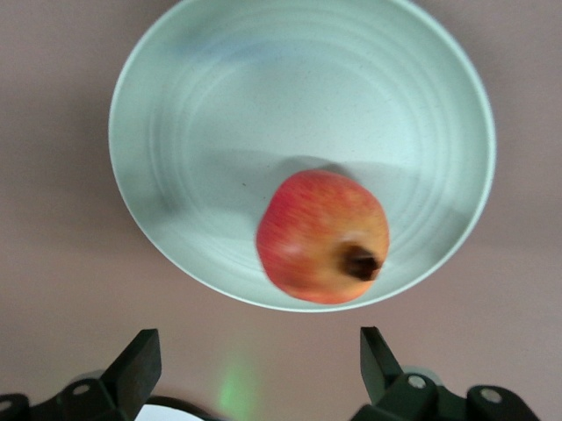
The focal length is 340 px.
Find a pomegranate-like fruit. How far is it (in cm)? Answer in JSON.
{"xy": [324, 238], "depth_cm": 17.5}
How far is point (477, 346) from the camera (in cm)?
30.5
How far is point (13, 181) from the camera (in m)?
0.265
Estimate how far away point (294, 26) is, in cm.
17.0
